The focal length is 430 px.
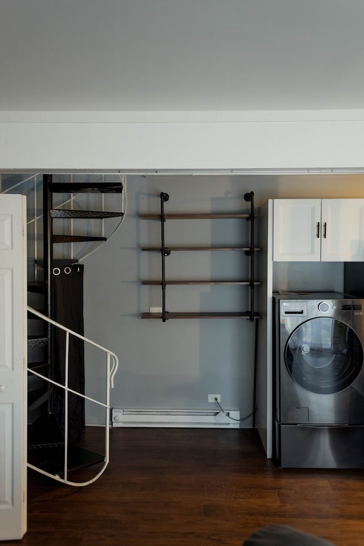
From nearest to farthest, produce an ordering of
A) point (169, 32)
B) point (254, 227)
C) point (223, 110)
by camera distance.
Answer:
point (169, 32), point (223, 110), point (254, 227)

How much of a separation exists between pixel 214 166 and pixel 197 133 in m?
0.20

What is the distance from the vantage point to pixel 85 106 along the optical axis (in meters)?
2.32

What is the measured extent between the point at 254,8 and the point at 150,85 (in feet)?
2.49

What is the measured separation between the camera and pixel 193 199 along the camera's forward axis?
396 centimetres

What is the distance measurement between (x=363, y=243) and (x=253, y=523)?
213cm

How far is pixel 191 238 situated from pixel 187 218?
0.21 m

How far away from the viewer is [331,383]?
3.27m

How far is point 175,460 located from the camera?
3396mm

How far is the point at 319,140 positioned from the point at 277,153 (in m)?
0.24

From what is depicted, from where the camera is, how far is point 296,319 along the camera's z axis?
3.27m

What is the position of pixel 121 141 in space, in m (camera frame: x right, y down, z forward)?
(-0.33, -0.72, 2.38)

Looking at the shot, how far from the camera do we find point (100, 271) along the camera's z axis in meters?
4.04

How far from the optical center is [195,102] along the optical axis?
225 cm

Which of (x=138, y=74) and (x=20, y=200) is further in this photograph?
(x=20, y=200)

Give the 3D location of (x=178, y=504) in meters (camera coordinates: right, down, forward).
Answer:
(-0.02, 1.48, 2.79)

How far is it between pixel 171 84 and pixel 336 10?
2.71 ft

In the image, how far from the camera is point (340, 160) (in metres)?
2.37

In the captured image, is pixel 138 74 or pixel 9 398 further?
pixel 9 398

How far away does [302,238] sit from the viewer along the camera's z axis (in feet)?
11.1

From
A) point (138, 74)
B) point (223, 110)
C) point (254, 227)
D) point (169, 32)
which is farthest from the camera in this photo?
point (254, 227)

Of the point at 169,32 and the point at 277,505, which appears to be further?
the point at 277,505

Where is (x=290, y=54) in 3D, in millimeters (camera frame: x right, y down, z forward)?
(424, -853, 1697)
